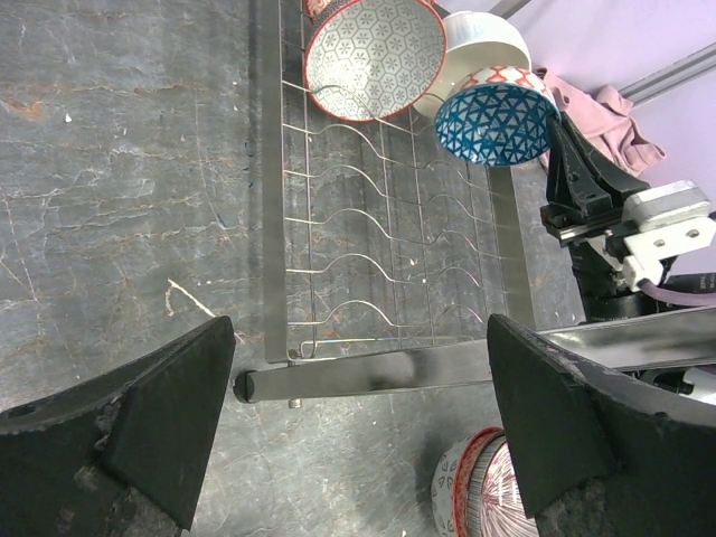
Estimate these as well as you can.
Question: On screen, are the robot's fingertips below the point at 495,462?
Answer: No.

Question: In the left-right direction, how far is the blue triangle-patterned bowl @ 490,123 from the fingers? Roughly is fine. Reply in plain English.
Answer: 5 in right, approximately.

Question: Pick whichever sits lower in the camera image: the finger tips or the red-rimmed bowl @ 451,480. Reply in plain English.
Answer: The red-rimmed bowl @ 451,480 is lower in the camera image.

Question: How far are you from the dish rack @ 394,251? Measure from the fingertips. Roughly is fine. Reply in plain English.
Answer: Something like 12 in.

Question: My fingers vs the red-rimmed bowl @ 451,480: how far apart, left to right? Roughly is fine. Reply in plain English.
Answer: Roughly 3 in right.

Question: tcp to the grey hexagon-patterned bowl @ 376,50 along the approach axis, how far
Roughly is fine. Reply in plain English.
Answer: 12 in forward.

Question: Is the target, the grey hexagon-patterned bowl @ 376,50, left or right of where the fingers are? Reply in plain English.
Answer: The answer is right.

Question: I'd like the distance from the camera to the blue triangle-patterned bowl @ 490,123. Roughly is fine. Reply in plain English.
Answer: That's 16 in.

